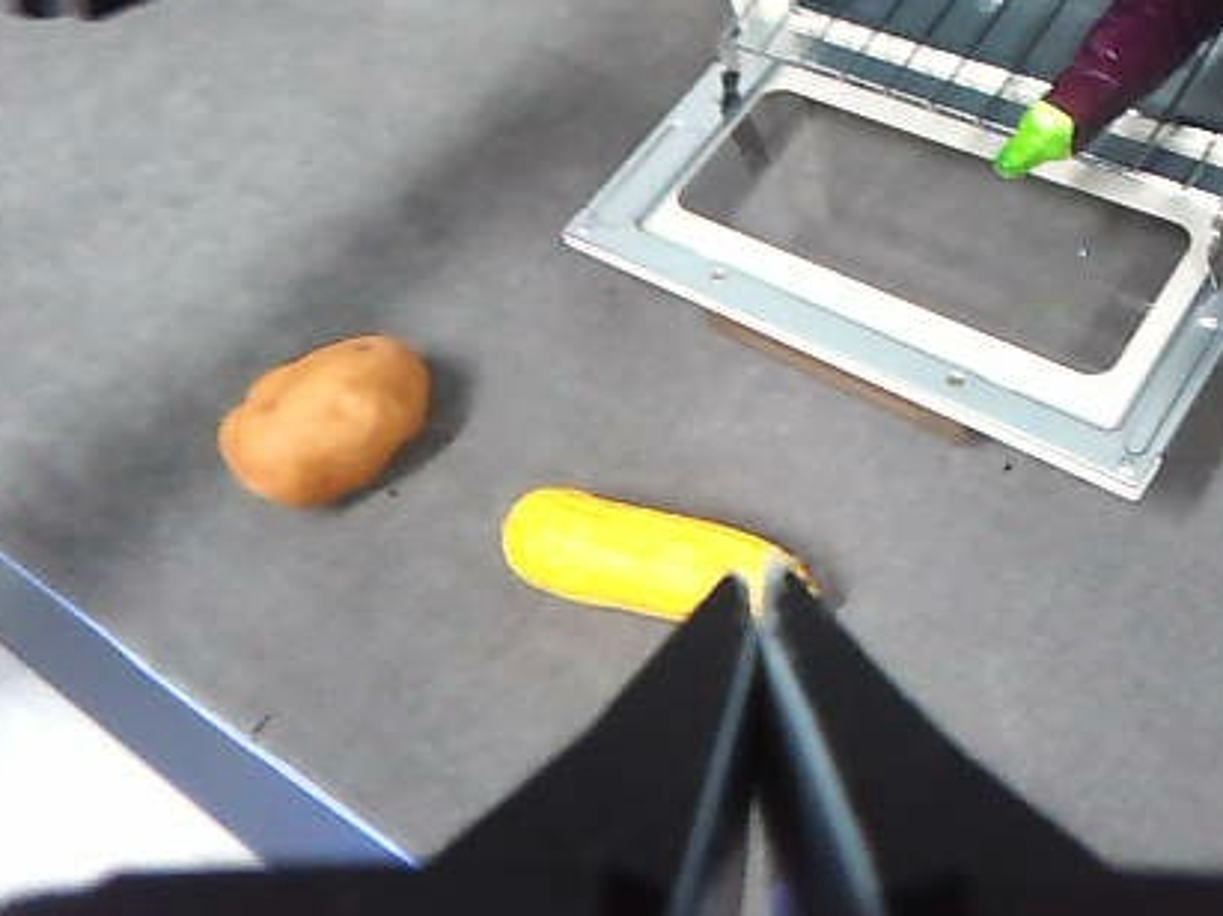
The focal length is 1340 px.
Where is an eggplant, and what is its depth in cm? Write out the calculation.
Position in the image: (1144, 31)
Edge pixels: (1107, 7), (1179, 65)
Span in pixels = sqrt((1179 - 1107)**2 + (65 - 7)**2) = 92 px
True span ~ 3.7 cm
Distance from the camera = focal length * true span / span in pixels = 1340 * 3.7 / 92 = 53.9 cm
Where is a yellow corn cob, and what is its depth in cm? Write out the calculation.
Position in the image: (635, 545)
Edge pixels: (647, 617), (670, 512)
Span in pixels = sqrt((670 - 647)**2 + (617 - 512)**2) = 107 px
True span ~ 4.2 cm
Distance from the camera = focal length * true span / span in pixels = 1340 * 4.2 / 107 = 52.6 cm
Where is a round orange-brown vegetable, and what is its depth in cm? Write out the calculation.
Position in the image: (325, 420)
Edge pixels: (232, 472), (432, 372)
Span in pixels = sqrt((432 - 232)**2 + (472 - 372)**2) = 224 px
True span ~ 9.5 cm
Distance from the camera = focal length * true span / span in pixels = 1340 * 9.5 / 224 = 56.8 cm
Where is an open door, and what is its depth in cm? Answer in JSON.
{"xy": [935, 245], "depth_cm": 64.0}
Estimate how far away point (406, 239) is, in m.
0.705
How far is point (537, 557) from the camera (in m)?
0.545
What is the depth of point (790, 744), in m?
0.100
